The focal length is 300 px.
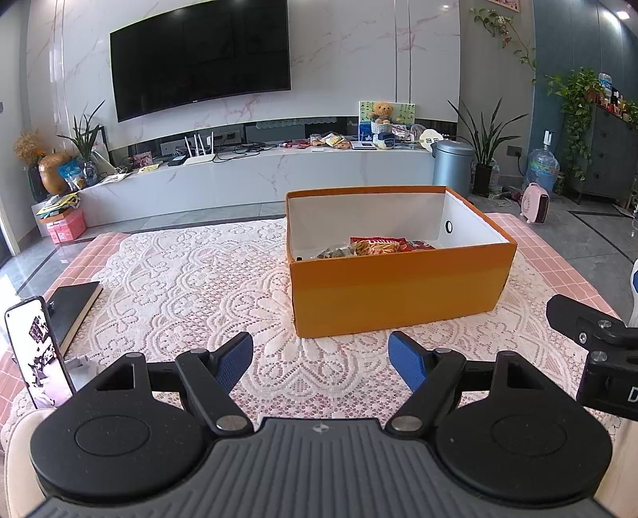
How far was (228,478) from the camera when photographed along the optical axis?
0.148 ft

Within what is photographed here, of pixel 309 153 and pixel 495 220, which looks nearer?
pixel 495 220

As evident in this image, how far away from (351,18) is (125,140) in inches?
69.29

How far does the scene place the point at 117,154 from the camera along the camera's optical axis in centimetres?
172.0

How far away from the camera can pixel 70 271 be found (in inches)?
20.24

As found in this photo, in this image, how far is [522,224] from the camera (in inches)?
24.93

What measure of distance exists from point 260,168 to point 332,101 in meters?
0.654

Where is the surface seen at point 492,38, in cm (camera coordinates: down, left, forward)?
(-170.0, -127.1, 143.2)

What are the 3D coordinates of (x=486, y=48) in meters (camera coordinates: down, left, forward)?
(-1.614, -1.219, 1.484)

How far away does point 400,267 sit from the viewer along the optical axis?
12.63 inches

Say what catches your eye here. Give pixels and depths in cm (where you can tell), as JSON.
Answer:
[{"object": "black notebook", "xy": [73, 307], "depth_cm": 38.9}, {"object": "orange box", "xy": [399, 287], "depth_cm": 33.7}, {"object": "upright phone", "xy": [35, 351]}, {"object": "white lace cloth", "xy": [179, 279]}]

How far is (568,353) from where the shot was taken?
0.303 meters

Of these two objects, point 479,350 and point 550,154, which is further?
point 550,154

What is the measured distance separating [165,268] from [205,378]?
504 mm

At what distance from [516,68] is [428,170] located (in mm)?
1268

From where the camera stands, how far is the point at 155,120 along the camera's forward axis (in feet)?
5.341

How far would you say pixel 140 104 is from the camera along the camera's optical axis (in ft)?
4.803

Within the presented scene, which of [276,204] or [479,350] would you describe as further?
[276,204]
